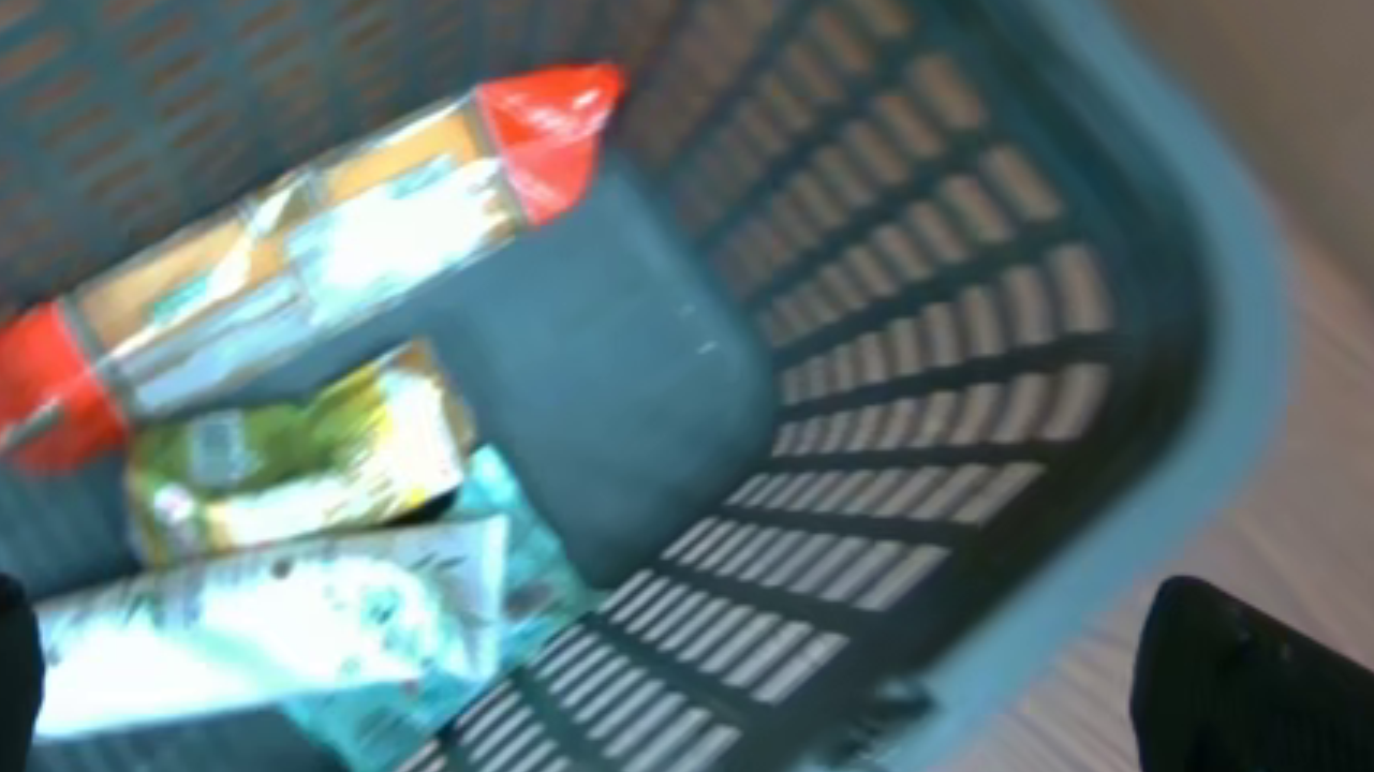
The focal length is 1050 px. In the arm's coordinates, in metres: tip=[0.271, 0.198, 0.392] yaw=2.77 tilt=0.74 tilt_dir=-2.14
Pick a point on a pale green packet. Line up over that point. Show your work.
Pale green packet: at (378, 718)
Spot straight below the gripper: (418, 572)
Error right in the image ≈ -0.011 m
Error up in the image ≈ -0.057 m
Image right, in the arm's axes = (cos(yaw), sin(yaw)) = (cos(2.77), sin(2.77)) = (-0.932, 0.363)
Image up, in the arm's axes = (-sin(yaw), cos(yaw)) = (-0.363, -0.932)
Move = error right × image right + error up × image up = -0.011 × (-0.932, 0.363) + (-0.057) × (-0.363, -0.932) = (0.031, 0.049) m
New position = tip + move = (0.271, 0.198) + (0.031, 0.049) = (0.302, 0.247) m
Length of the move = √(0.031² + 0.049²) = 0.058 m
Lined up already (within 0.02 m)? 0.058 ≥ 0.02, so no
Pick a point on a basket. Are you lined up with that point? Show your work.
Basket: at (870, 365)
Spot straight below the gripper: (418, 572)
Error right in the image ≈ 0.173 m
Error up in the image ≈ 0.080 m
Image right, in the arm's axes = (cos(yaw), sin(yaw)) = (cos(2.77), sin(2.77)) = (-0.932, 0.363)
Image up, in the arm's axes = (-sin(yaw), cos(yaw)) = (-0.363, -0.932)
Move = error right × image right + error up × image up = 0.173 × (-0.932, 0.363) + 0.080 × (-0.363, -0.932) = (-0.190, -0.012) m
New position = tip + move = (0.271, 0.198) + (-0.190, -0.012) = (0.081, 0.186) m
Length of the move = √((-0.190)² + (-0.012)²) = 0.190 m
Lined up (within 0.02 m)? 0.190 ≥ 0.02, so no
